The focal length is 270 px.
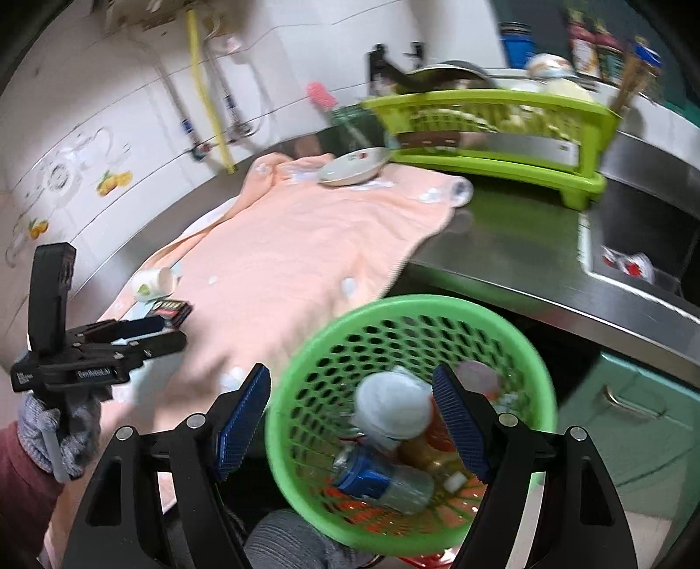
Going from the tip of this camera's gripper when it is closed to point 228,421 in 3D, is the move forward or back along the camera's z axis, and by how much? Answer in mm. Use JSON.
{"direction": "back", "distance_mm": 56}

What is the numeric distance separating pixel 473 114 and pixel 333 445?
0.519 metres

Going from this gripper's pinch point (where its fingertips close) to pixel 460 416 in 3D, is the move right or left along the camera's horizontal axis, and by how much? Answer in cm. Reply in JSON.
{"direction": "right", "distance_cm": 3.8}

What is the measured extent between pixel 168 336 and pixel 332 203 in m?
0.377

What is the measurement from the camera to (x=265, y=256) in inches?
16.11

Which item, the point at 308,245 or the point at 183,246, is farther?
the point at 183,246

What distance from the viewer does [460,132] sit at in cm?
32.9

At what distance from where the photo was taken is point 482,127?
31.6cm

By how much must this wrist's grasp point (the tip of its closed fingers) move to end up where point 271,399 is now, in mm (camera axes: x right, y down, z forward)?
(-86, 74, 140)

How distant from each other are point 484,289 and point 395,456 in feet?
0.725

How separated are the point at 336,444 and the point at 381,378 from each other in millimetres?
110

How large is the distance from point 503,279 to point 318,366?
230 mm

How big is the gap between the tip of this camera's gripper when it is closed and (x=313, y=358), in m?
0.178

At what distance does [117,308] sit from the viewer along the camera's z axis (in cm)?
45.9

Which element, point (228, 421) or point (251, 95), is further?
point (251, 95)

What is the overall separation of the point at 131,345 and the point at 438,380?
0.655ft

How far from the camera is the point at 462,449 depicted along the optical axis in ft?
0.248

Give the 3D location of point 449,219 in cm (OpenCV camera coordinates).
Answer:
(14.5, -11.3, 35.7)

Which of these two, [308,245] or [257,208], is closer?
[308,245]

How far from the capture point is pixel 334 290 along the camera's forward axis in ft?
1.065

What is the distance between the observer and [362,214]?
1.329ft

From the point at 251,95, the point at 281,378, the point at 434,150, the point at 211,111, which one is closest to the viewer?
the point at 281,378

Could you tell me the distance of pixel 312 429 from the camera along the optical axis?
0.943 feet

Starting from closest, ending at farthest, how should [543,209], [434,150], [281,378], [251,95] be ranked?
1. [281,378]
2. [543,209]
3. [434,150]
4. [251,95]

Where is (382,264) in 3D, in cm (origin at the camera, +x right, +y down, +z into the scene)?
(4.1, -4.1, 33.0)

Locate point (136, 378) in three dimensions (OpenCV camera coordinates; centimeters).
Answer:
(-31.3, 11.8, 29.1)

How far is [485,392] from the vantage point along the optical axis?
0.249m
